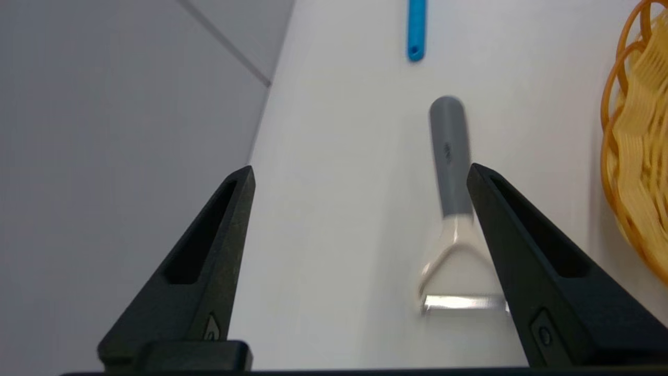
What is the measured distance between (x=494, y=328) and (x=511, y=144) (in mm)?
118

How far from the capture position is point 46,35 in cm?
18.1

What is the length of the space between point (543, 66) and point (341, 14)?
0.635ft

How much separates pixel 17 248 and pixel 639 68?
33.4 centimetres

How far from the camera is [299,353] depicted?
0.24 m

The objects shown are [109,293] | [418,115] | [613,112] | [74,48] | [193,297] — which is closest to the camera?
[193,297]

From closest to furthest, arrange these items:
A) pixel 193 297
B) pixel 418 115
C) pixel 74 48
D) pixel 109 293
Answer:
pixel 193 297
pixel 74 48
pixel 109 293
pixel 418 115

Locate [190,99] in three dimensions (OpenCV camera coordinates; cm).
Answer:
(-11.6, -7.3, 26.2)

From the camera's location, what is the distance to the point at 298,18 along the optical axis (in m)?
0.36

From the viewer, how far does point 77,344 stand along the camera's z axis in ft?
0.66

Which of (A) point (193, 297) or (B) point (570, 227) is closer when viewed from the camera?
(A) point (193, 297)

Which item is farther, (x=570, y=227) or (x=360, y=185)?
(x=360, y=185)

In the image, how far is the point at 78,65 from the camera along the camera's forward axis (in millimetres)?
194

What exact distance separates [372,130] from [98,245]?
8.20 inches

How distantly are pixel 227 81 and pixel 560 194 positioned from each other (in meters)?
0.27

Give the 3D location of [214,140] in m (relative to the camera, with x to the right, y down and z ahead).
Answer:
(-0.106, -0.044, 0.285)

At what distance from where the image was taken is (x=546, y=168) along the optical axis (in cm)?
21.2

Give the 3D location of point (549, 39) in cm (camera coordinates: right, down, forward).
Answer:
(14.9, -10.8, 23.5)

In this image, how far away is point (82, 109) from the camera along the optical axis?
19.8 cm

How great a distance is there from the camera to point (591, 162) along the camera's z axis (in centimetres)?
20.2

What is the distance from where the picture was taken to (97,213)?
0.682 feet

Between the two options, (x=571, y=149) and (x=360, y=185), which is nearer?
(x=571, y=149)

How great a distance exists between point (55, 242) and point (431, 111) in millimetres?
252
